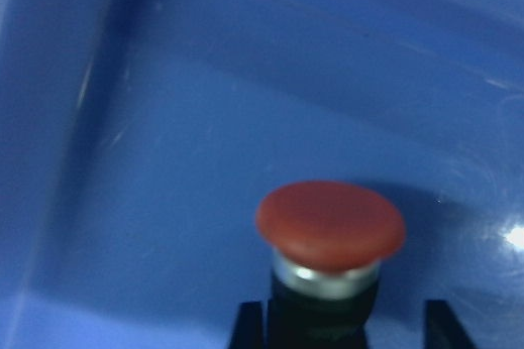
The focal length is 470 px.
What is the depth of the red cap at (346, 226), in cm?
11.8
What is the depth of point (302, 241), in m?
0.11
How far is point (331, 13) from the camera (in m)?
0.14
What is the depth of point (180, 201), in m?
0.15
